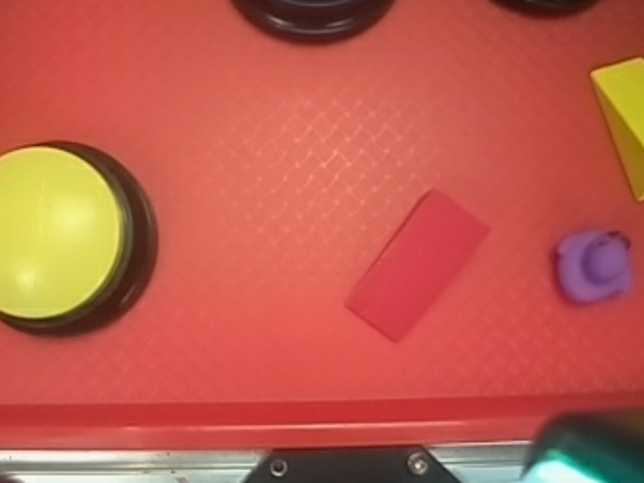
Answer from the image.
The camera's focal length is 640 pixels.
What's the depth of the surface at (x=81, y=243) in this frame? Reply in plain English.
The estimated depth of the surface at (x=81, y=243) from the camera is 0.247 metres.
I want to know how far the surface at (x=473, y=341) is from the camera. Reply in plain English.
The depth of the surface at (x=473, y=341) is 0.285 metres.
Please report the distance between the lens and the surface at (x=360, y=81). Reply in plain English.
The range from the camera to the surface at (x=360, y=81) is 0.297 metres.
